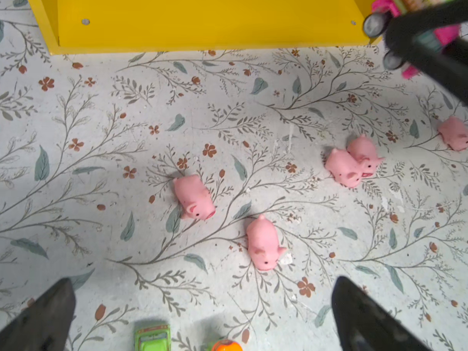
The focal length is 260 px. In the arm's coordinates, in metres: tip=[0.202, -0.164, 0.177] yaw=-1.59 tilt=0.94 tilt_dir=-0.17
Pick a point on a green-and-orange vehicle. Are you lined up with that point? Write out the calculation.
Green-and-orange vehicle: pixel (152, 337)
Going straight down, the gripper lands at: (162, 286)
Offset right in the image ≈ -0.008 m
Offset up in the image ≈ -0.034 m
Image right, in the arm's axes = (cos(yaw), sin(yaw)) = (cos(-1.59), sin(-1.59)) = (-0.019, -1.000)
Image up, in the arm's axes = (-sin(yaw), cos(yaw)) = (1.000, -0.019)
Move = offset right × image right + offset up × image up = -0.008 × (-0.019, -1.000) + (-0.034) × (1.000, -0.019) = (-0.034, 0.009) m
Goal = tip + move = (0.202, -0.164) + (-0.034, 0.009) = (0.168, -0.155) m
Distance to move = √((-0.034)² + 0.009²) = 0.035 m
Lined up (within 0.02 m)? 0.035 ≥ 0.02, so no
